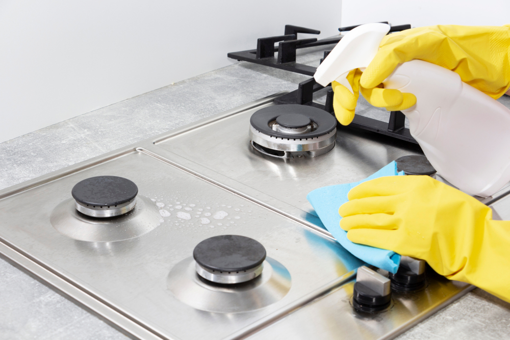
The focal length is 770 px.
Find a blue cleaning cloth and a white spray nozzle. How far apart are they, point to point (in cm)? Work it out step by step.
Blue cleaning cloth: pixel (332, 219), depth ~ 91.5 cm
White spray nozzle: pixel (351, 53), depth ~ 96.7 cm
Offset across the image ~ 20.8 cm
Depth offset = 96.7 - 91.5 = 5.2 cm
Distance = sqrt(offset across the image**2 + depth offset**2) = sqrt(20.8**2 + 5.2**2) = 21.4 cm
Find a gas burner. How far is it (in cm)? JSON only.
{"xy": [229, 277], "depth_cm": 82.3}
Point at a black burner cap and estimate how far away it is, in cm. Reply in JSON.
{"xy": [294, 111], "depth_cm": 118.9}
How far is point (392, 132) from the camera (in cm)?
114.7
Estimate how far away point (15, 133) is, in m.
1.187
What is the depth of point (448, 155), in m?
1.003
